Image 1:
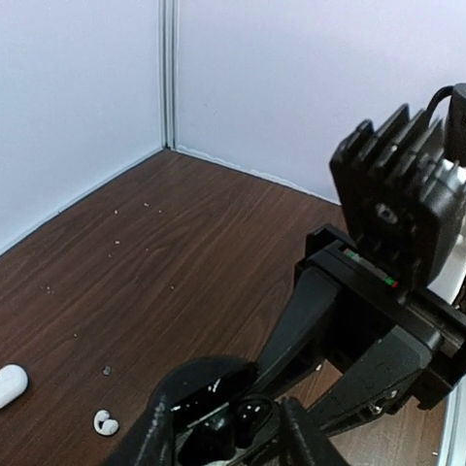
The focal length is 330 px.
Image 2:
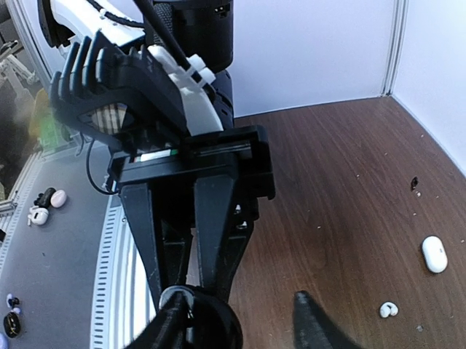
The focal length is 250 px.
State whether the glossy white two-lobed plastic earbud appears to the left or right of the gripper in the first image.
left

